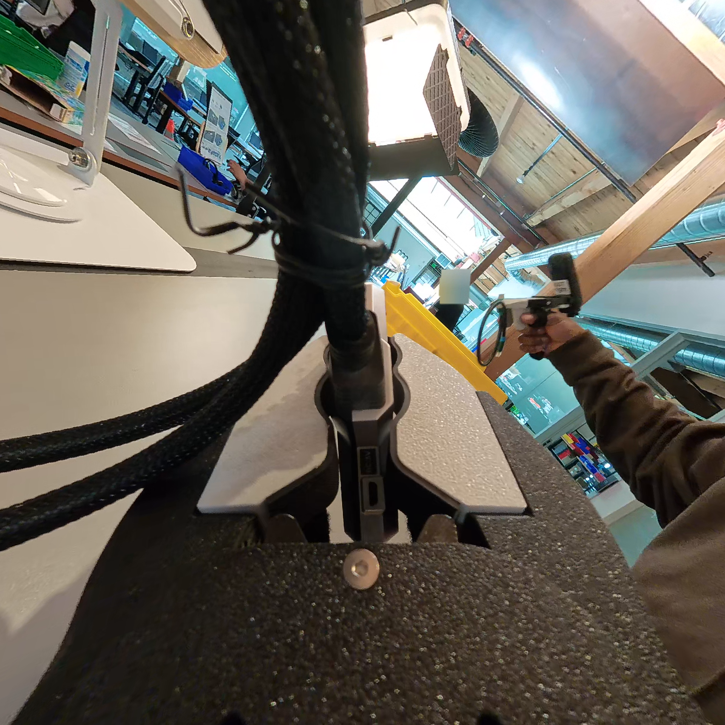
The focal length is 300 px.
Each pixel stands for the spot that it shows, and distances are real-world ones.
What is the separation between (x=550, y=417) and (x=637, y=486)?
3538 millimetres

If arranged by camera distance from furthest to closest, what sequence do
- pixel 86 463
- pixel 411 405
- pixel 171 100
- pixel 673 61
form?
pixel 171 100
pixel 673 61
pixel 86 463
pixel 411 405

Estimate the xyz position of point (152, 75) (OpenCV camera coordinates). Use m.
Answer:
(-2.721, -3.725, 3.946)

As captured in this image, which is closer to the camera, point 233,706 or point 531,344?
point 233,706

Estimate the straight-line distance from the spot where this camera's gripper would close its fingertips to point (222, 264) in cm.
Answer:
29.8

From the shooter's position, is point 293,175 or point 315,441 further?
point 315,441

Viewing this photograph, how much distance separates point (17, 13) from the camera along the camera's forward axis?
81.62 inches

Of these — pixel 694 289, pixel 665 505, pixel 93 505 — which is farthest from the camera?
pixel 694 289

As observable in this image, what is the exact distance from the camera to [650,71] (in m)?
1.55

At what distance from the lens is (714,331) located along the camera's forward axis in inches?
91.55

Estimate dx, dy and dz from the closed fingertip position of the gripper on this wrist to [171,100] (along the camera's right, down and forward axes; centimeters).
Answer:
(-248.6, -340.9, 382.7)

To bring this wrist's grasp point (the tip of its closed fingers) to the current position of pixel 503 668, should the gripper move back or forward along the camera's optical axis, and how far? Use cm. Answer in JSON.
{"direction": "back", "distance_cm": 10.4}

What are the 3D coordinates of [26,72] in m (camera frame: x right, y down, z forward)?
(-1.385, -1.195, 1.254)

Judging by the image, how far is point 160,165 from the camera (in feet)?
5.63

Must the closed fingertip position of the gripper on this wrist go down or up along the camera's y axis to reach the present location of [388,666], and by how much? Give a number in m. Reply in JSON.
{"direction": "down", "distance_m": 0.050}

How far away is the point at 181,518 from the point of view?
0.06 m

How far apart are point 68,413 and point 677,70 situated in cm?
264.8

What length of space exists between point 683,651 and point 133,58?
6570 millimetres

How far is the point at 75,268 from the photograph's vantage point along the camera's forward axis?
0.20 meters

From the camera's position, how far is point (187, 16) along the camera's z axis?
244mm

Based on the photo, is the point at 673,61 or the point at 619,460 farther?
the point at 673,61

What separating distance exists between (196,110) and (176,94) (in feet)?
1.16

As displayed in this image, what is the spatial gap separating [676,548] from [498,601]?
16.67 inches

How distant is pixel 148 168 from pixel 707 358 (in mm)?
4362

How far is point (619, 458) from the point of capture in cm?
53.1

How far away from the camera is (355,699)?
0.123 feet

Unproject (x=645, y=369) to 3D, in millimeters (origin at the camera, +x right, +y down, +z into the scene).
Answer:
(2527, 59, 2716)
